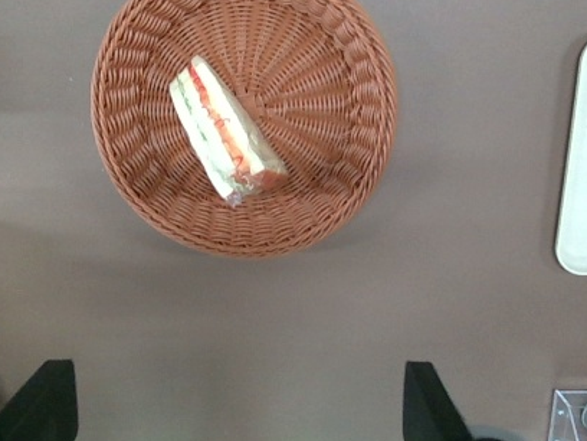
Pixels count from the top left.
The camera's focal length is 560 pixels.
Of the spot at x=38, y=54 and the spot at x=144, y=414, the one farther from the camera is the spot at x=144, y=414.
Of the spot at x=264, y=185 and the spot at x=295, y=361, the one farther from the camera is the spot at x=295, y=361.
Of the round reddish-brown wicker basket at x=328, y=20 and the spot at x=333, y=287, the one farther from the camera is the spot at x=333, y=287.
